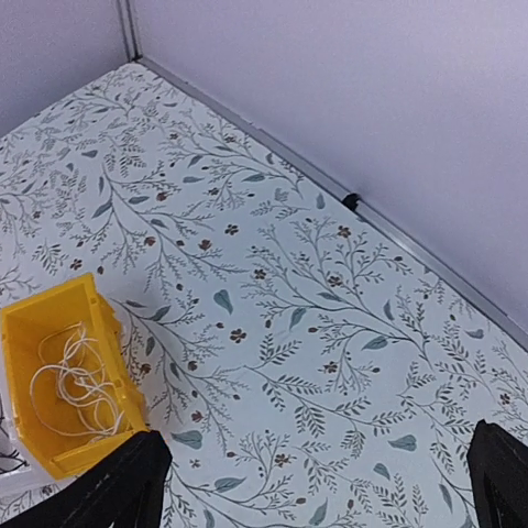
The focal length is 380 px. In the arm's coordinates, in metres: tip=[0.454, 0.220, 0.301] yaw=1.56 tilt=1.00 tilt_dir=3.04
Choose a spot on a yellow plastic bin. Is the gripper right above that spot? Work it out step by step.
Yellow plastic bin: pixel (40, 318)
Going straight down, the gripper lands at: (280, 465)
Gap right in the image ~ -0.263 m
Gap up in the image ~ 0.120 m
Image right, in the arm's axes = (cos(yaw), sin(yaw)) = (cos(1.56), sin(1.56)) = (0.011, 1.000)
Image up, in the arm's axes = (-sin(yaw), cos(yaw)) = (-1.000, 0.011)
Move = gap right * image right + gap up * image up = -0.263 * (0.011, 1.000) + 0.120 * (-1.000, 0.011) = (-0.123, -0.262) m
Goal = tip + move = (0.454, 0.220) + (-0.123, -0.262) = (0.331, -0.042) m
Length of the move = sqrt((-0.123)**2 + (-0.262)**2) = 0.289 m
Lined up (within 0.02 m)? 0.289 >= 0.02, so no
